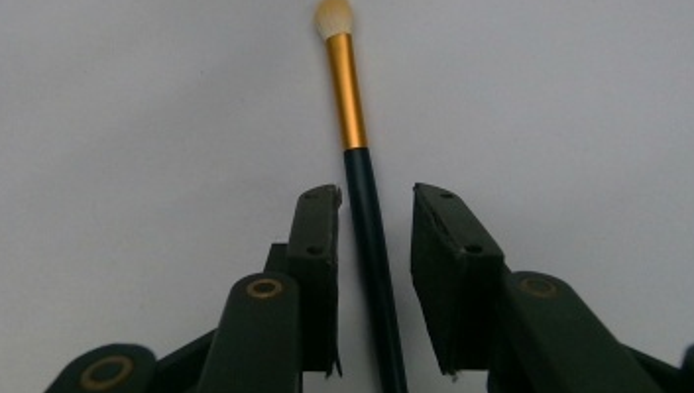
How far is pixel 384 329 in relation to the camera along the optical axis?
0.386ft

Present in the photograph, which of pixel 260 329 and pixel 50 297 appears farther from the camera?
pixel 50 297

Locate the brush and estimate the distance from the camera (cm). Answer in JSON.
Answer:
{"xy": [347, 87], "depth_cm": 12.8}

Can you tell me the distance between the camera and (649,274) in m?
0.12

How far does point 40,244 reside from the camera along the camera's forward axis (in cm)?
12.5

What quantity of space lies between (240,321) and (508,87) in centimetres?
10.6

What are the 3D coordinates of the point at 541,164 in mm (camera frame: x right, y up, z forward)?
(57, 9, 127)

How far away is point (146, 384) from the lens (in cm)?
5.4

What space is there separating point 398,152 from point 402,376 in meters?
0.06

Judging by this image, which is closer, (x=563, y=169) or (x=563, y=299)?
(x=563, y=299)

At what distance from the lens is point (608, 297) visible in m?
0.12

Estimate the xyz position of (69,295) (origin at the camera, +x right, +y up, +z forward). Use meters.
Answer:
(-0.082, -0.029, 0.123)

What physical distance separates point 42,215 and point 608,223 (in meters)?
0.17

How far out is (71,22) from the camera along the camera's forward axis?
135 mm

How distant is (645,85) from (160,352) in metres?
0.16

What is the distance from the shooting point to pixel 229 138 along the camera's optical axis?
12.9cm

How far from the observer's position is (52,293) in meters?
0.12
